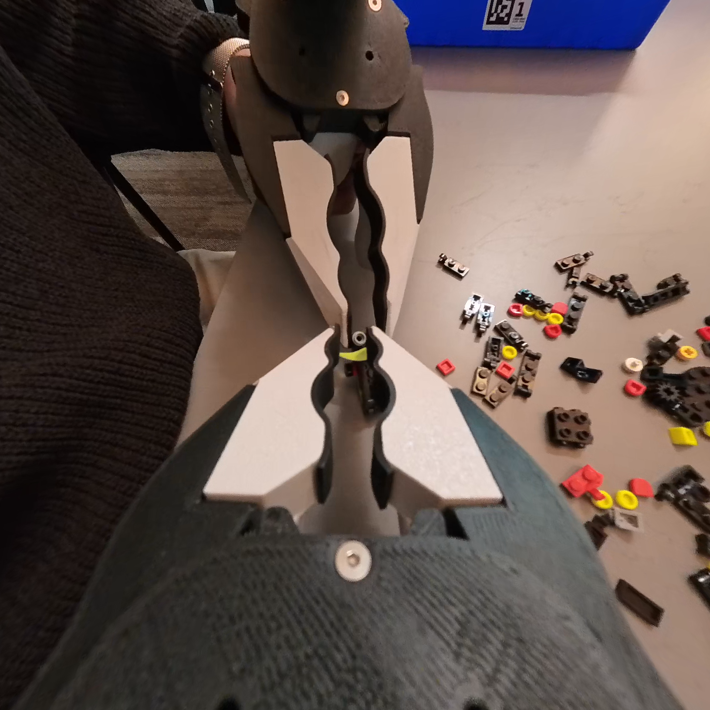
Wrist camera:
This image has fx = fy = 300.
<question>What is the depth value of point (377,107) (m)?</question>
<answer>0.14 m.</answer>
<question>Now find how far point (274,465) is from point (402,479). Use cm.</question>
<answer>3 cm.</answer>
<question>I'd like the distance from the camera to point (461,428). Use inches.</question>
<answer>3 in.</answer>
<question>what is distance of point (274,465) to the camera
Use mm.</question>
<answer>70 mm.</answer>
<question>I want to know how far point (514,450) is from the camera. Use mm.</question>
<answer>74 mm.</answer>
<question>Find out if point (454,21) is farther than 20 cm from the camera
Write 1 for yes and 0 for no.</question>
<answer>1</answer>
